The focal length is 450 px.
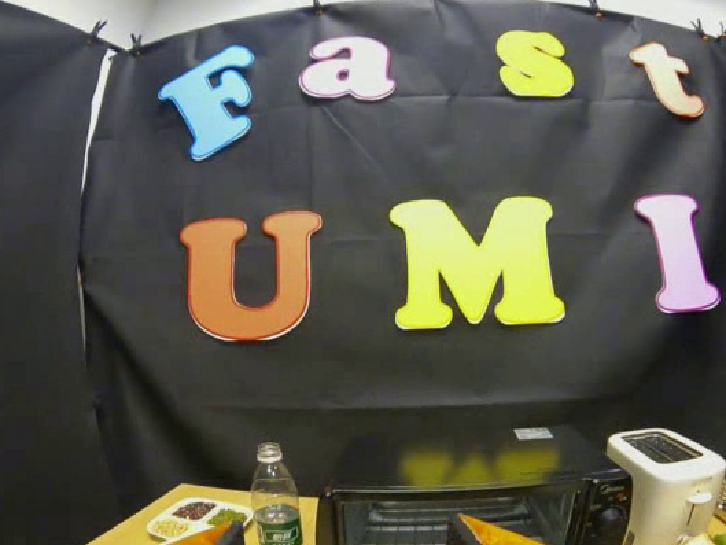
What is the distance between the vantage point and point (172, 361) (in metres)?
0.832

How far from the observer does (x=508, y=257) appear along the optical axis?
2.762 feet

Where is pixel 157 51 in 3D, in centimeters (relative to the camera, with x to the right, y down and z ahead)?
(-55.9, -73.4, 99.3)

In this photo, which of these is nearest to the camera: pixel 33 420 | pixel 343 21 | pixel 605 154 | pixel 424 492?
pixel 424 492

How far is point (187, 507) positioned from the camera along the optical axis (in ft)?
1.931

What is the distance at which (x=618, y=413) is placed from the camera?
28.38 inches

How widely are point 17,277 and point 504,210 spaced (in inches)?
39.68

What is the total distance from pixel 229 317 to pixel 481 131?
0.699 meters

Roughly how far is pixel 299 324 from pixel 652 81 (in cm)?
108.5

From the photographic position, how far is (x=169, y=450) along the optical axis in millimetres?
817

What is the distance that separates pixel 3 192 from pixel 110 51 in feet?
2.052

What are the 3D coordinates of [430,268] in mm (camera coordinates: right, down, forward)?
(132, -11, 854)

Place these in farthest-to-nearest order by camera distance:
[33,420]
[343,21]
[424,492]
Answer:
[343,21]
[33,420]
[424,492]

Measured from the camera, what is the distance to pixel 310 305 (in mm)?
851

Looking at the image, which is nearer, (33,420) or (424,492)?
(424,492)

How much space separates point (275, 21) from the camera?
99.1 cm

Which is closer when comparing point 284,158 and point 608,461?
point 608,461

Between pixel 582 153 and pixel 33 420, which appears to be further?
pixel 582 153

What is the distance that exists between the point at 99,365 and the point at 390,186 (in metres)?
0.770

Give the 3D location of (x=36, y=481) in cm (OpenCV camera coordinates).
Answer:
(-66.9, 44.8, 60.7)

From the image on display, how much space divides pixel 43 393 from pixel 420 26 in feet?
4.237

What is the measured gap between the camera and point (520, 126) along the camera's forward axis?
89.4 cm

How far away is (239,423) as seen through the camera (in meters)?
0.799
